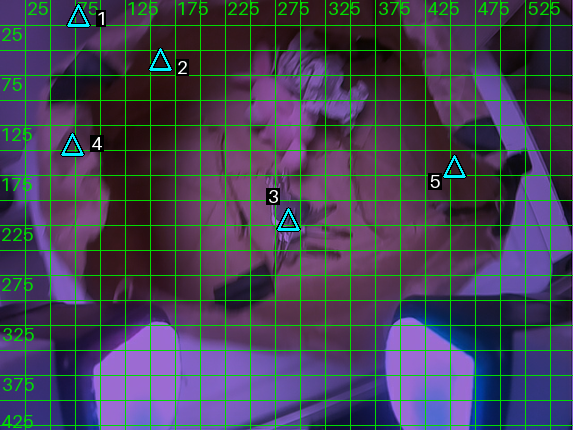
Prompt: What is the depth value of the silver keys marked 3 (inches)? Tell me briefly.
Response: 9.6 in.

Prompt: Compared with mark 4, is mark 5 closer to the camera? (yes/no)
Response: no

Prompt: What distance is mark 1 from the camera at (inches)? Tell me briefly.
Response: Its depth is about 7.2 in.

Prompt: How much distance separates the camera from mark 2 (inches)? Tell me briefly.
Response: Approximately 8.3 in.

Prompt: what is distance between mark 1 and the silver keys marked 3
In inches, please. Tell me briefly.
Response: Close to 8.2 in.

